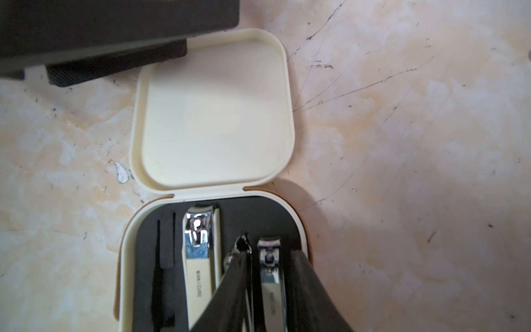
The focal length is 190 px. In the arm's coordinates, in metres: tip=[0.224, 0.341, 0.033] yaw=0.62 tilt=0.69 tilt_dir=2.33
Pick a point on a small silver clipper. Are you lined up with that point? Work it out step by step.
Small silver clipper: at (271, 287)
Going straight down, the gripper lands at: (267, 266)
Gap right in the image ≈ 0.002 m
Gap up in the image ≈ -0.010 m
Image right, in the arm's axes = (cos(yaw), sin(yaw)) = (cos(0.62), sin(0.62)) = (0.814, 0.581)
Image up, in the arm's axes = (-sin(yaw), cos(yaw)) = (-0.581, 0.814)
Move = gap right · image right + gap up · image up = 0.002 · (0.814, 0.581) + (-0.010) · (-0.581, 0.814) = (0.007, -0.007) m
Target = tip + move = (0.224, 0.341) + (0.007, -0.007) = (0.231, 0.334) m
Length of the move = √(0.007² + (-0.007)²) = 0.010 m
Lined up (within 0.02 m)? 0.010 < 0.02, so yes
